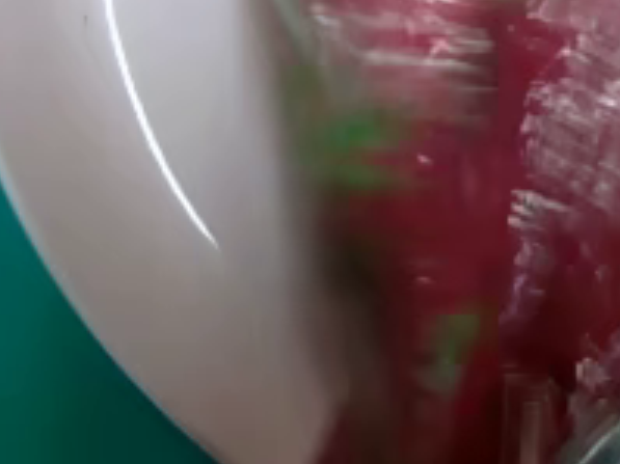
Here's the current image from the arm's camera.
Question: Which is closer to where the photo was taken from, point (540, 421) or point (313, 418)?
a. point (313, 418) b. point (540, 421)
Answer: b. point (540, 421)

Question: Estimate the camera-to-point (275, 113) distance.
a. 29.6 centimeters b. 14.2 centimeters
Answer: b. 14.2 centimeters

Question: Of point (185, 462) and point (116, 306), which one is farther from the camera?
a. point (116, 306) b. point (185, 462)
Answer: b. point (185, 462)

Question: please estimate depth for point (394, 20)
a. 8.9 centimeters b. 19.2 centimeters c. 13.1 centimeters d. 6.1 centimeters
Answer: a. 8.9 centimeters

